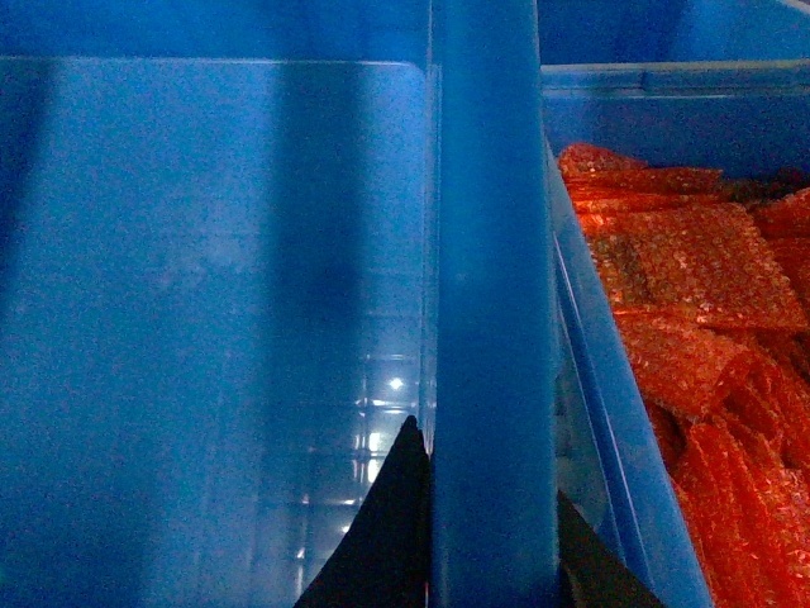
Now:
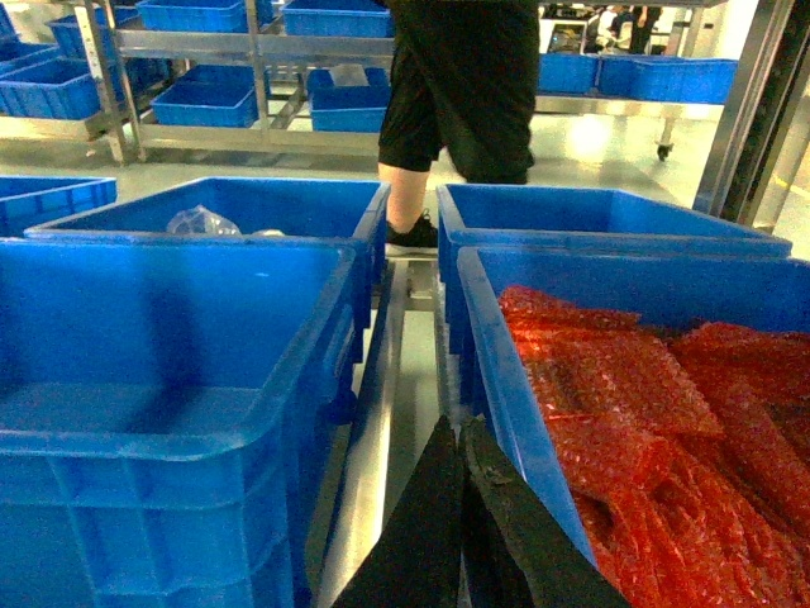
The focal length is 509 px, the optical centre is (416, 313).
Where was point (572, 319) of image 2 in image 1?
[642, 182]
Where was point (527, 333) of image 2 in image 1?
[589, 204]
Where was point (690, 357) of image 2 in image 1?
[777, 226]
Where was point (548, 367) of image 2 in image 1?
[613, 247]
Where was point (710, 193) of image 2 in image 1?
out of view
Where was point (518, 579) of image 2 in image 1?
on the gripper
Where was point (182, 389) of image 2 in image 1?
hidden
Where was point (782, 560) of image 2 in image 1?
out of view
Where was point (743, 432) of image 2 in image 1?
out of view
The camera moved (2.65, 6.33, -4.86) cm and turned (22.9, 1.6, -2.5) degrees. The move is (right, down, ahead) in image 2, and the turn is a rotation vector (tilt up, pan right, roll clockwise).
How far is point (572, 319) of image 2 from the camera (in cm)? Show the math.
Match in image 1: (642, 182)
Lens distortion: small
With the camera's turn undone = (642, 182) rotated by (-22.9, -1.6, 2.5) degrees = (622, 398)
Shift in y = 398 - 319 = 79 px
Pixels from centre = 398 - 313 = 85 px
Depth = (focal length × move down - pixels from centre × move ahead) / shift = (509 × 6.33 - 85 × (-4.86)) / 79 = (3221.97 - (-413.1)) / 79 = 3635.07 / 79 = 46.0 cm
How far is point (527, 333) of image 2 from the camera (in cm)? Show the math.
Match in image 1: (589, 204)
Lens distortion: small
With the camera's turn undone = (589, 204) rotated by (-22.9, -1.6, 2.5) degrees = (573, 418)
Shift in y = 418 - 333 = 85 px
Pixels from centre = 418 - 313 = 105 px
Depth = (focal length × move down - pixels from centre × move ahead) / shift = (509 × 6.33 - 105 × (-4.86)) / 85 = (3221.97 - (-510.3)) / 85 = 3732.27 / 85 = 43.9 cm
